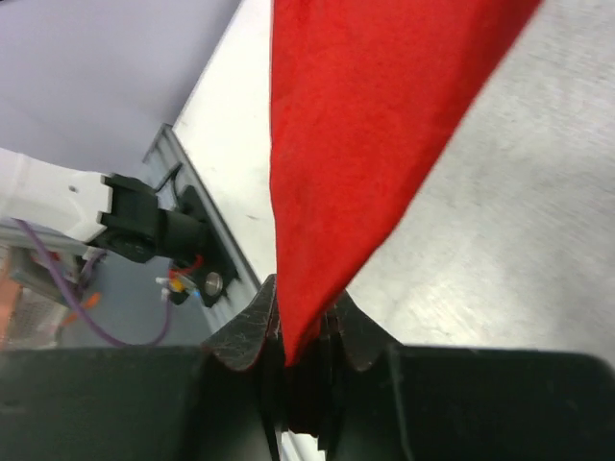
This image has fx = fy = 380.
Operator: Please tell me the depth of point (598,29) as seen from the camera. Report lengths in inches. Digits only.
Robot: 9.9
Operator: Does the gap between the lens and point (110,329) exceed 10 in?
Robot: yes
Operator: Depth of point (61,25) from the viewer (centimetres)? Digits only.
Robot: 54.1
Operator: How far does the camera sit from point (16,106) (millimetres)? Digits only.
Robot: 575
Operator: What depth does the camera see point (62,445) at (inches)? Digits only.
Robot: 1.1
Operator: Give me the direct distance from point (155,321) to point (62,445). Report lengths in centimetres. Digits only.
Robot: 60.0
